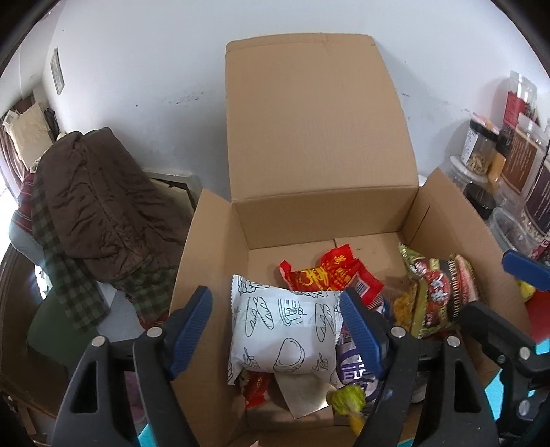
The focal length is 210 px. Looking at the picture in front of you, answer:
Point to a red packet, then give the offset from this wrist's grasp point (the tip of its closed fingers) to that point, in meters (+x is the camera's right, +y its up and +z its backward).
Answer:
[330,275], offset (0.060, -0.011, -0.087)

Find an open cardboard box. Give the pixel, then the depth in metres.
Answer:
[213,261], 0.165 metres

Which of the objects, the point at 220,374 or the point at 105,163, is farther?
the point at 105,163

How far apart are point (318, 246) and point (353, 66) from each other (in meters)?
0.25

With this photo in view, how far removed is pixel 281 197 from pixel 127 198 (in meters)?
0.53

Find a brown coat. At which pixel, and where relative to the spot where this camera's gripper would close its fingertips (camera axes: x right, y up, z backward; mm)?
[100,206], offset (-468, 105, -290)

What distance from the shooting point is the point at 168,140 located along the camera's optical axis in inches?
22.62

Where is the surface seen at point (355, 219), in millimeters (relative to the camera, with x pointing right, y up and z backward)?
(101, 17, -251)

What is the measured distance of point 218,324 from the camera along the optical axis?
0.14m

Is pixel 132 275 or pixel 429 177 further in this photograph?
pixel 132 275

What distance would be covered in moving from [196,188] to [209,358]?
647 mm

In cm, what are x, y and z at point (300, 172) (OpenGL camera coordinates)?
(2.8, 6.5, -21.8)

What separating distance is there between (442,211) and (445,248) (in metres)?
0.04

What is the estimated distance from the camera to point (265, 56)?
207 millimetres

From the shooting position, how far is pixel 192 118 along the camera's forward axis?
0.47 metres

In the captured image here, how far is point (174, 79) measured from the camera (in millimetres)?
392

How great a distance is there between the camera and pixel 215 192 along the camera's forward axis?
0.66m

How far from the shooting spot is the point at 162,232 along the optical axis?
60.0cm

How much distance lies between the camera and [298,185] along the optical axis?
0.720ft

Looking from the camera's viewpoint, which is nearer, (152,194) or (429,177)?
(429,177)
